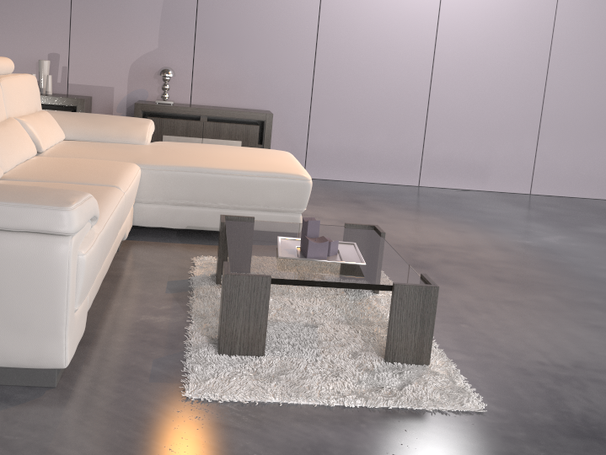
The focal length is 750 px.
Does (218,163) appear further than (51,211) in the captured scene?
Yes

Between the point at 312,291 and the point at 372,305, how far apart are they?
0.27m

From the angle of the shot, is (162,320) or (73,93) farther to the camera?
(73,93)

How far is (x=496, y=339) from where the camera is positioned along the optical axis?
2867mm

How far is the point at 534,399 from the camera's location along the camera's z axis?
237cm

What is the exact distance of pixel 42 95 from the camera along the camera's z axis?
18.1ft

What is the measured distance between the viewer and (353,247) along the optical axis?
2845mm

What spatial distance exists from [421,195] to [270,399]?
13.3ft

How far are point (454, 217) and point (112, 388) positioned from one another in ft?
11.5

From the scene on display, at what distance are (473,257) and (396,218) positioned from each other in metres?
0.95

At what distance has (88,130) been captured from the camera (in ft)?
14.1

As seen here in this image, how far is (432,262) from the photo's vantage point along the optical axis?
3929 mm

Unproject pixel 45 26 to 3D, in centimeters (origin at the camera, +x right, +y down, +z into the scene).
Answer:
(-206, -160, 580)

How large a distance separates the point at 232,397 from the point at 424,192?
14.1 feet

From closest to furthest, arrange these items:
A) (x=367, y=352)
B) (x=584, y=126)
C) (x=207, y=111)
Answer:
(x=367, y=352) < (x=207, y=111) < (x=584, y=126)

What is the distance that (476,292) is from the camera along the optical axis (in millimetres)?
3458

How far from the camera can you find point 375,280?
8.22 feet

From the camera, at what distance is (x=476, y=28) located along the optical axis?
20.4 feet

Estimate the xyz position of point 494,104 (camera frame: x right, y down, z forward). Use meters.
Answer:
(1.63, -1.06, 6.40)

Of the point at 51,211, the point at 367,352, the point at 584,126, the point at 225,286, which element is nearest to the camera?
the point at 51,211

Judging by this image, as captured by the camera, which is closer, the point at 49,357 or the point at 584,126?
the point at 49,357

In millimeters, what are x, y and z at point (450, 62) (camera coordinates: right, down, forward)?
(1240, -1387, 6269)

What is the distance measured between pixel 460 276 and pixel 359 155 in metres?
2.79
